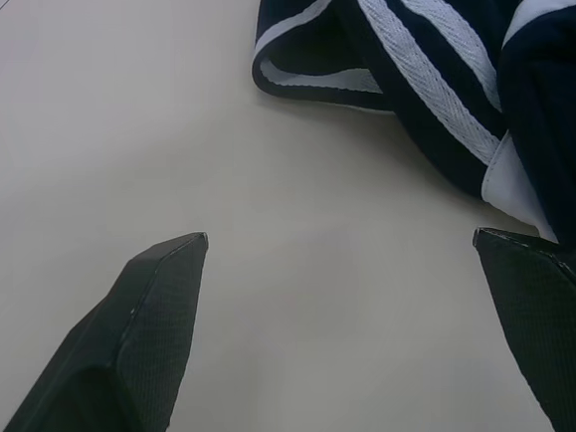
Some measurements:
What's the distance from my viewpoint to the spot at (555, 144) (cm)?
13.2
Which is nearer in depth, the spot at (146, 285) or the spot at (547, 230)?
spot at (146, 285)
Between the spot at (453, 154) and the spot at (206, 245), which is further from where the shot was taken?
spot at (453, 154)
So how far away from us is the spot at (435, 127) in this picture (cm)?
15.6
